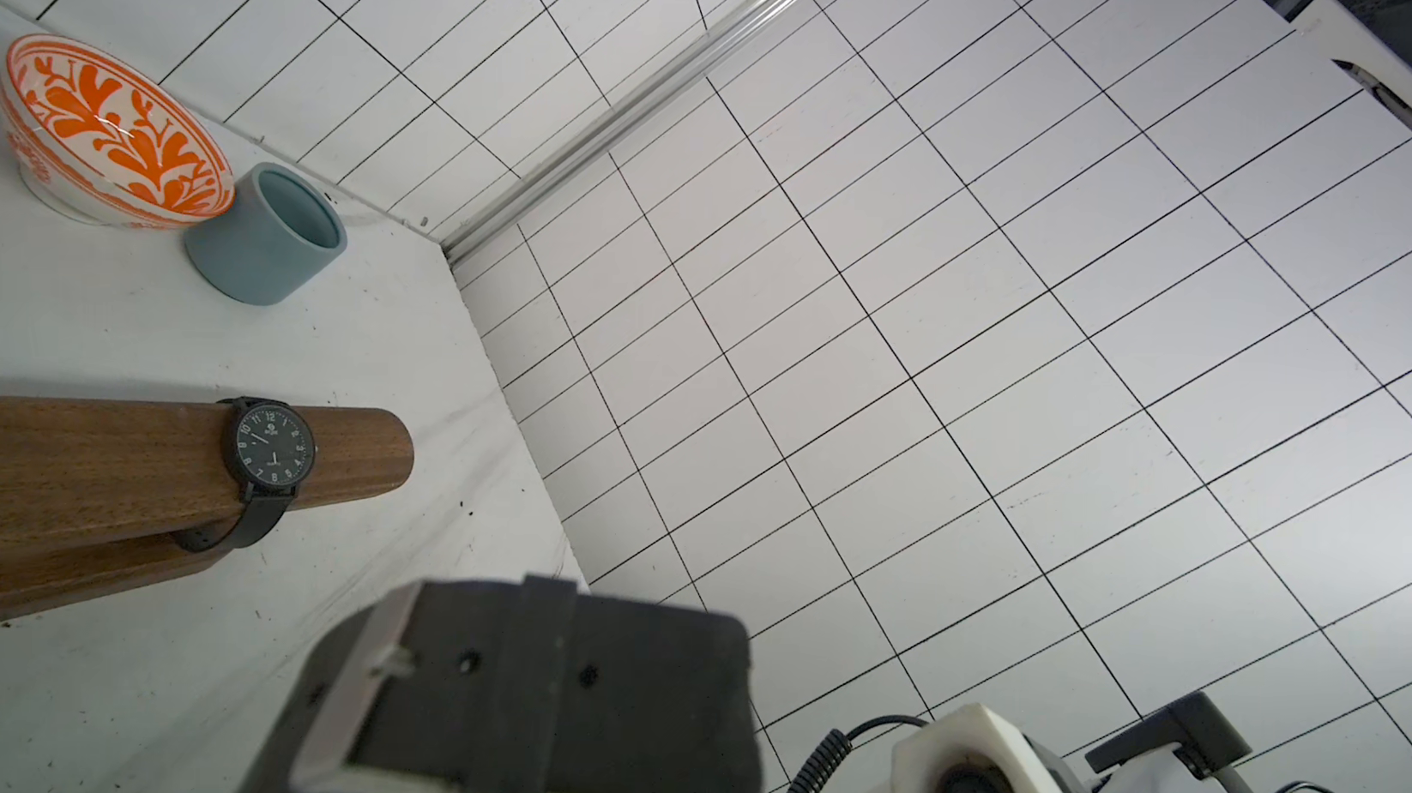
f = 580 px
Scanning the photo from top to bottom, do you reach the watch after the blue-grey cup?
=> yes
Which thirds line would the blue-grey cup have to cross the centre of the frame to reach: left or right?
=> right
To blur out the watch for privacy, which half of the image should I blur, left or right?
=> left
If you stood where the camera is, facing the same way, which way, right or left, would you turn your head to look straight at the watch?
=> left
